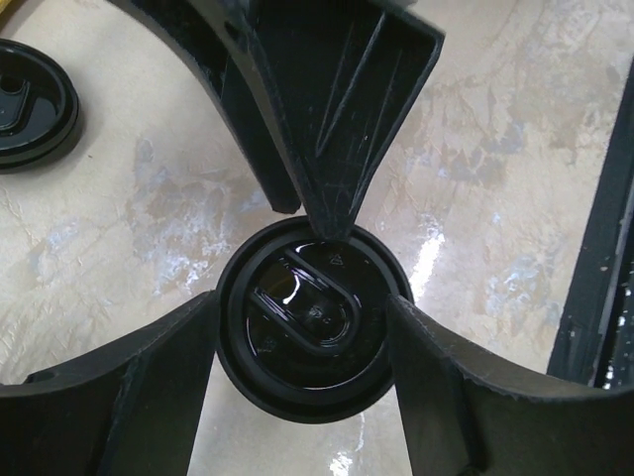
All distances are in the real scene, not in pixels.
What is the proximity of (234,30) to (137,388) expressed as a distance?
0.311ft

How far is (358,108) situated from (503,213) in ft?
0.688

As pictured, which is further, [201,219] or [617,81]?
[617,81]

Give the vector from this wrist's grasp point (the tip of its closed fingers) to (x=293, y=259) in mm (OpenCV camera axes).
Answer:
(-4, -17, 15)

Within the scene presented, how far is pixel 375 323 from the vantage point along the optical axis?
0.521ft

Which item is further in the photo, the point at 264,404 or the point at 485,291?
the point at 485,291

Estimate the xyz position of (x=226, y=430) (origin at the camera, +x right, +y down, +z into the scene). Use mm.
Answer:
(-61, 119, 240)

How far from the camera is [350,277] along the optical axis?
162 mm

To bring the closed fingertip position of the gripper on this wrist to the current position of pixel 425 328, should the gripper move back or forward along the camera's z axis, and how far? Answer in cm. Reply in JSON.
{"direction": "back", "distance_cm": 3.9}

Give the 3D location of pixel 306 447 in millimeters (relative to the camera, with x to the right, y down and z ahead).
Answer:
(-11, 131, 243)

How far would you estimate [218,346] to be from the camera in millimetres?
155

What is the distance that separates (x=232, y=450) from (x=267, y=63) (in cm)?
22.4

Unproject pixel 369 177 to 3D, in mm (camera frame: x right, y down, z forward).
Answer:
(17, -24, 146)

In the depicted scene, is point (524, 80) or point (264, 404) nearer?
point (264, 404)

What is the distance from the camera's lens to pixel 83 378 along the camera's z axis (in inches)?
2.87

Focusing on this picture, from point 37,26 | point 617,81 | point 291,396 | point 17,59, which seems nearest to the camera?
point 291,396

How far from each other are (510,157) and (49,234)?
349 mm

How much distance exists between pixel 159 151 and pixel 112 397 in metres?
0.244

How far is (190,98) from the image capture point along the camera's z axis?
295 mm

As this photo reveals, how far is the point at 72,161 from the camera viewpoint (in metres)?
0.273

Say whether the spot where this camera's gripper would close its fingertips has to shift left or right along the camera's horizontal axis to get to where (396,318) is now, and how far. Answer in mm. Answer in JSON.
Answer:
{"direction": "right", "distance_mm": 34}

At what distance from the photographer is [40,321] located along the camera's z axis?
244 mm

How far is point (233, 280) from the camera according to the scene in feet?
0.538

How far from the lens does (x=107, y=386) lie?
2.80 inches

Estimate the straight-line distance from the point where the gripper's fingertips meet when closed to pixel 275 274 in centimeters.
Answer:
2.1

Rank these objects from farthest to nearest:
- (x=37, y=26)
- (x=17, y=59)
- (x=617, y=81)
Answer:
1. (x=617, y=81)
2. (x=37, y=26)
3. (x=17, y=59)

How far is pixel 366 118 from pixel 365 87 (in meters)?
0.010
